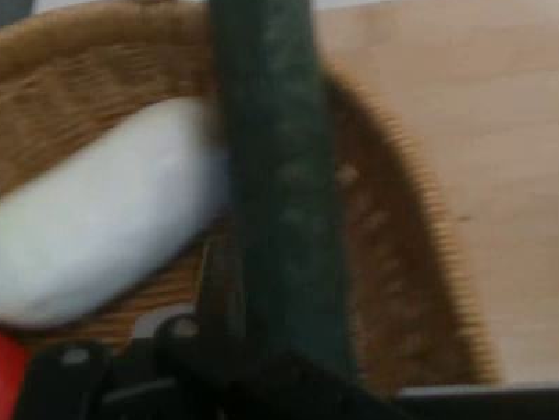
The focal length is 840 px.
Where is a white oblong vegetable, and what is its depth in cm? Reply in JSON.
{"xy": [84, 231], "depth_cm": 31.7}
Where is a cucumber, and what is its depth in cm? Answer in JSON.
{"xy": [273, 86], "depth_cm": 27.6}
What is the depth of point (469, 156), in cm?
36.0
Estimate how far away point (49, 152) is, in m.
0.38
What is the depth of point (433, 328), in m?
0.29
